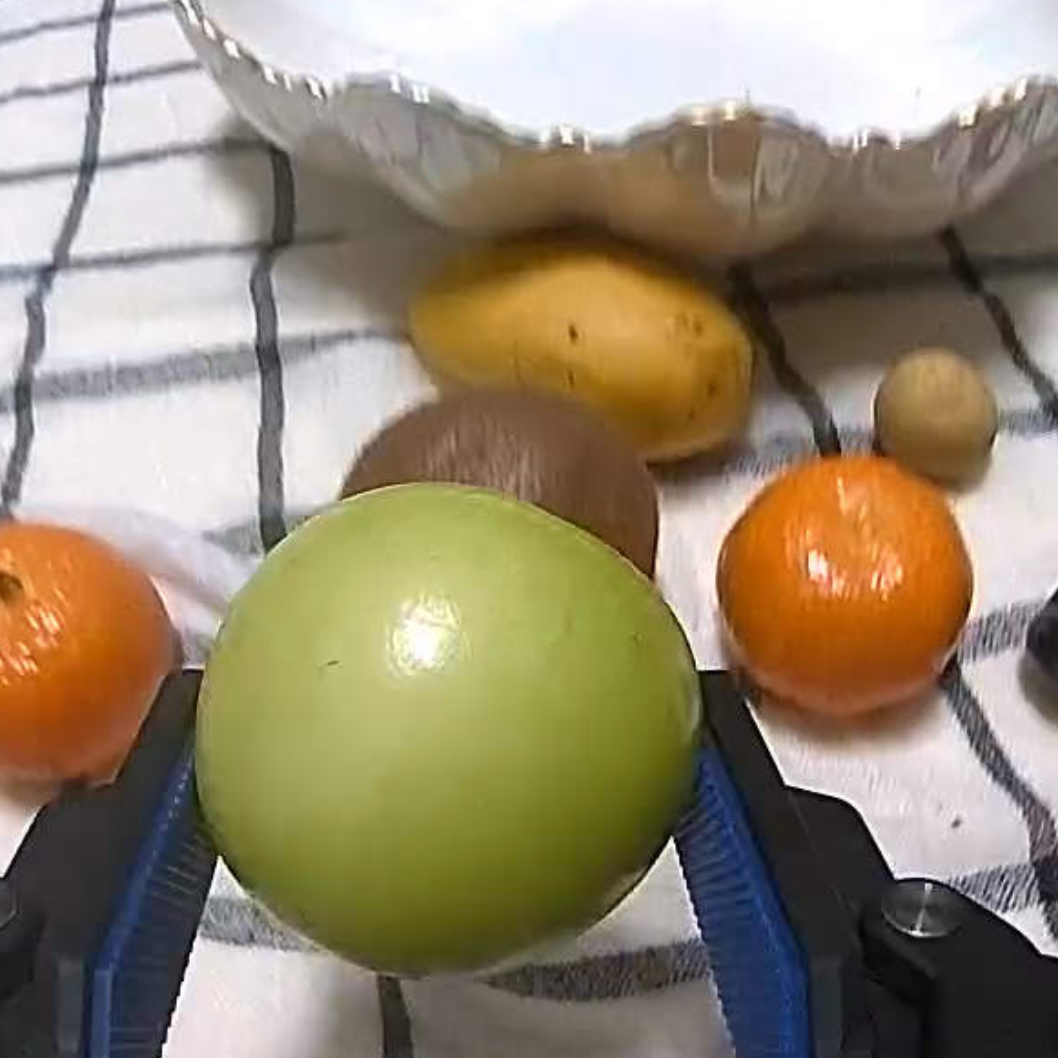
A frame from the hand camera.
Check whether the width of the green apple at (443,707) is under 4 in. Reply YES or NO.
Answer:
YES.
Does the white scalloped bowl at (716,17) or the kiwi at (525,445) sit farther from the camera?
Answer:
The white scalloped bowl.
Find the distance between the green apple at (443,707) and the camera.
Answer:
0.088 m.
